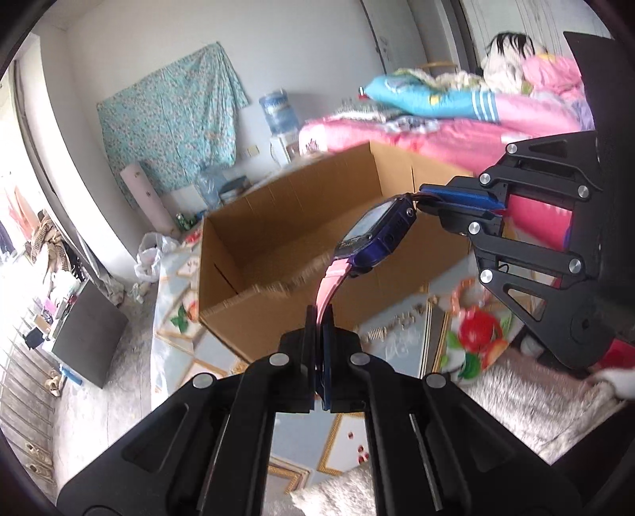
Tell me the distance from the viewpoint to point (293, 88). (Unit: cm)
184.7 cm
What's the z-distance of point (506, 136) from the camera? (Unit: cm)
39.2 cm
Which is the far one, point (449, 126) or point (168, 134)?
point (168, 134)
Give me the range from the camera to point (449, 85). (Unit: cm)
77.6 cm
What's the depth of point (397, 222) in this frame? (Unit: cm)
9.7 cm
What is the distance between the camera and point (301, 434)? (Unit: cm)
16.6 cm
